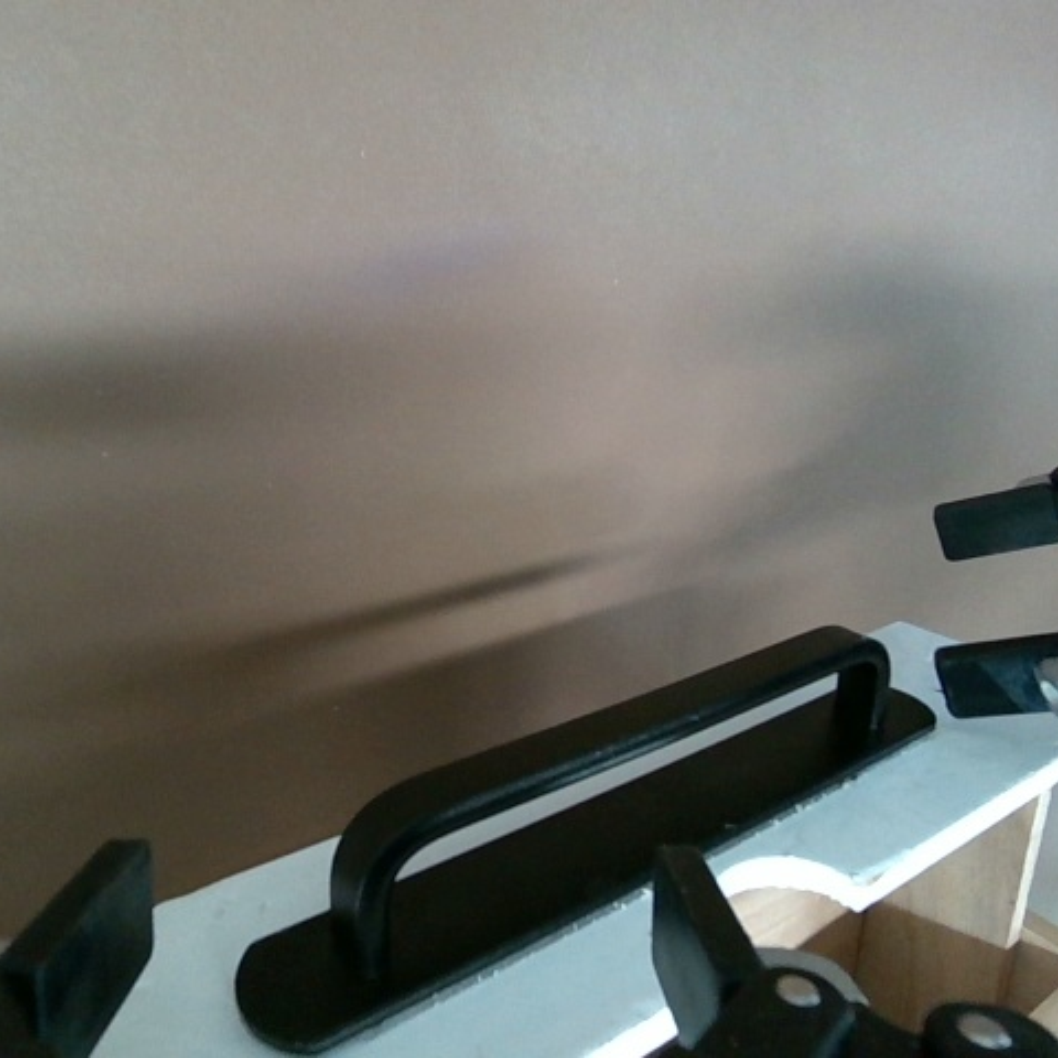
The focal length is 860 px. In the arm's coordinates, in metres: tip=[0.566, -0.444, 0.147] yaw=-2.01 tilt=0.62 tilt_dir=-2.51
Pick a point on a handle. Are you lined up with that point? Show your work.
Handle: pixel (607, 799)
Where the gripper would land if lowered straight down: (382, 833)
Gap right in the image ≈ 0.070 m
Gap up in the image ≈ -0.030 m (as if seen from straight overhead; perspective puts the point's pixel above the landing spot)
Image right, in the arm's axes = (cos(yaw), sin(yaw)) = (cos(-2.01), sin(-2.01)) = (-0.425, -0.905)
Image up, in the arm's axes = (-sin(yaw), cos(yaw)) = (0.905, -0.425)
Move = gap right × image right + gap up × image up = 0.070 × (-0.425, -0.905) + (-0.030) × (0.905, -0.425) = (-0.057, -0.051) m
New position = tip + move = (0.566, -0.444) + (-0.057, -0.051) = (0.509, -0.495) m
Length of the move = √((-0.057)² + (-0.051)²) = 0.076 m
Lined up (within 0.02 m)? 0.076 ≥ 0.02, so no
